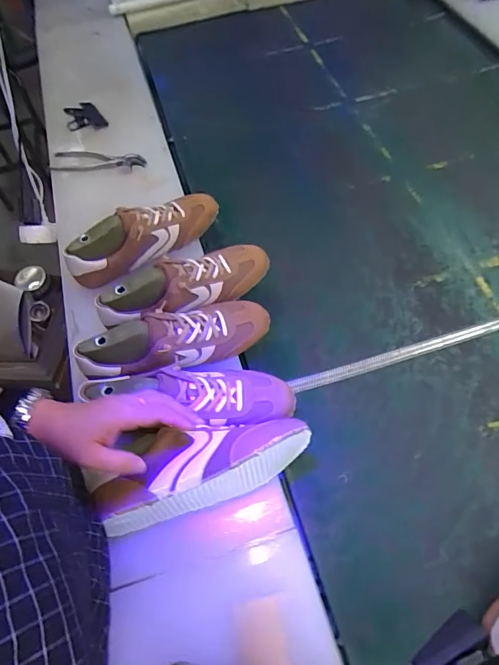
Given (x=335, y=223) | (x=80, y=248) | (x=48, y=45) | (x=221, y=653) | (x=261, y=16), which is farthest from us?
(x=261, y=16)

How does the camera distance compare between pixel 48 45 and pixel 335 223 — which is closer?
pixel 335 223

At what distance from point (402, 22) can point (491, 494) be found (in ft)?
3.86

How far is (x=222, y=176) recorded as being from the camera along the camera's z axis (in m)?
0.91

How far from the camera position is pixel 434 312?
2.393 ft

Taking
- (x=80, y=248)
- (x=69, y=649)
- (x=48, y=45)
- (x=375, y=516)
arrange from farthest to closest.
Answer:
1. (x=48, y=45)
2. (x=80, y=248)
3. (x=375, y=516)
4. (x=69, y=649)

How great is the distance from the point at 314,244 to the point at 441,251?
0.753ft

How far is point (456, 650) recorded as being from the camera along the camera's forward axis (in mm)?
361

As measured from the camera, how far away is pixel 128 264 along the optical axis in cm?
70.3

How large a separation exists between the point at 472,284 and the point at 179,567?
0.64 metres

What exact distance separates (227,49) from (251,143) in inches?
13.91

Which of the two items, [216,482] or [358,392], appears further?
[358,392]

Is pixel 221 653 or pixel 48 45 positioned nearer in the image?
pixel 221 653

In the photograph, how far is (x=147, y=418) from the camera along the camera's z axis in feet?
1.43

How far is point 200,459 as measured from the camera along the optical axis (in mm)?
488

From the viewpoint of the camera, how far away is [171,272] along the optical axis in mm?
635

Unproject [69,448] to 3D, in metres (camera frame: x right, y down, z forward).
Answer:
(-0.175, 0.113, 0.424)

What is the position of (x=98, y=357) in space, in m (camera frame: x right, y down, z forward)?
(-0.200, 0.034, 0.580)

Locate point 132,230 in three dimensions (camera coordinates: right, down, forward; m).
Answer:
(-0.182, -0.159, 0.683)

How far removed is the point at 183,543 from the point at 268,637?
13.6cm

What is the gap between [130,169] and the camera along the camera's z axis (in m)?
0.88

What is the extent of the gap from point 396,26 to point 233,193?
2.369ft

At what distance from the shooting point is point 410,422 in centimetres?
64.1
